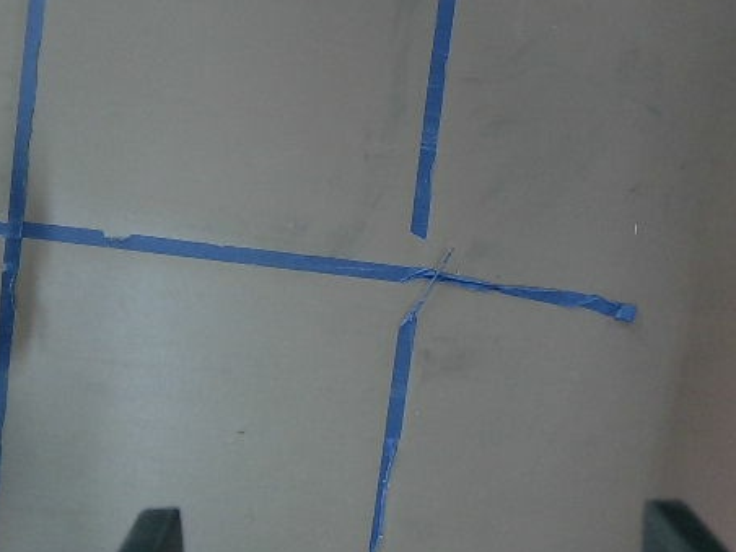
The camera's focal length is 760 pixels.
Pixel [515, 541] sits 18 in from the camera.
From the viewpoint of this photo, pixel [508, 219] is 18 in away.
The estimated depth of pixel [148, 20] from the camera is 17 in.
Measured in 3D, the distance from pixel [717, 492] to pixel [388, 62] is 13 in.
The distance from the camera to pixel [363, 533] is 18 in.
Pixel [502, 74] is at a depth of 17 in.
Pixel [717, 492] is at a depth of 18 in.
